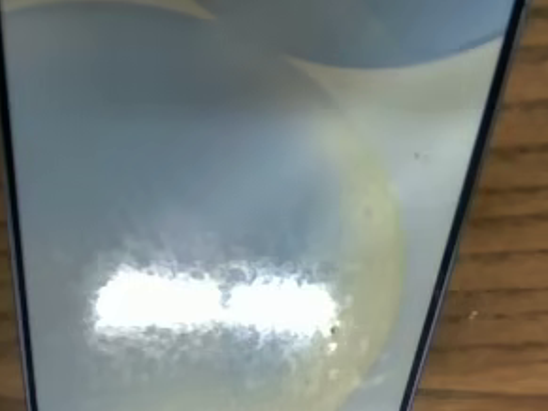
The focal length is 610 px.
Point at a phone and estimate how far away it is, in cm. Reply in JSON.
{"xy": [253, 31], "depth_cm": 9.4}
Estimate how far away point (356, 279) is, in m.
0.12
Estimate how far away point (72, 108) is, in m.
0.10
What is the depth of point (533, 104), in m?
0.10
